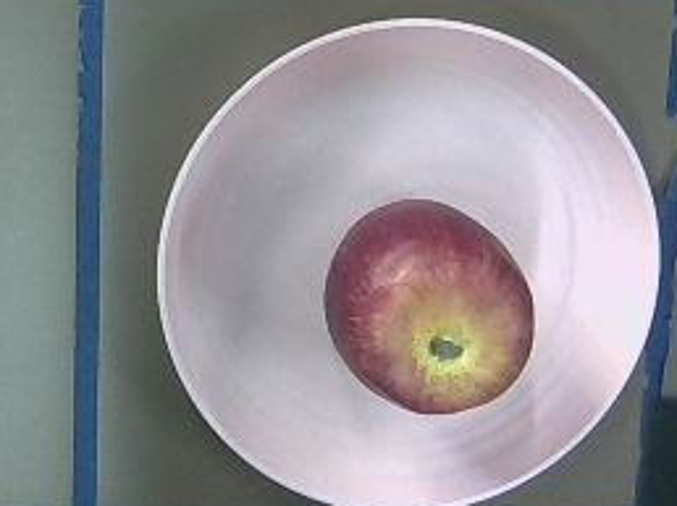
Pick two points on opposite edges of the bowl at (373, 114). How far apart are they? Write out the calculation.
True size ≈ 19.6 cm
Edge pixels: (158, 266), (657, 266)
Size in the image = 657 − 158 = 499 px
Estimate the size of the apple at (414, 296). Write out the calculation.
True size ≈ 7.8 cm
Edge pixels: (348, 230), (504, 386)
Size in the image = √((504 − 348)² + (386 − 230)²) = 221 px
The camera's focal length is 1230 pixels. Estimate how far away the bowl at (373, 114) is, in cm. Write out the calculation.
Distance from the camera = focal length × true size ÷ size in the image = 1230 × 19.6 ÷ 499 = 48.3 cm
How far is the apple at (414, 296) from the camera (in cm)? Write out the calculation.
Distance from the camera = focal length × true size ÷ size in the image = 1230 × 7.8 ÷ 221 = 43.4 cm
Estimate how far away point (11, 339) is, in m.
0.498
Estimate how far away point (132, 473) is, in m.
0.508
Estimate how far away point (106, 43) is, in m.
0.483
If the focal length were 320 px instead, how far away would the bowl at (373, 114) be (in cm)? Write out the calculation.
Distance from the camera = focal length × true size ÷ size in the image = 320 × 19.6 ÷ 499 = 12.6 cm
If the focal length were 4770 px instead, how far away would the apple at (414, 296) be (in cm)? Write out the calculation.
Distance from the camera = focal length × true size ÷ size in the image = 4770 × 7.8 ÷ 221 = 168.4 cm
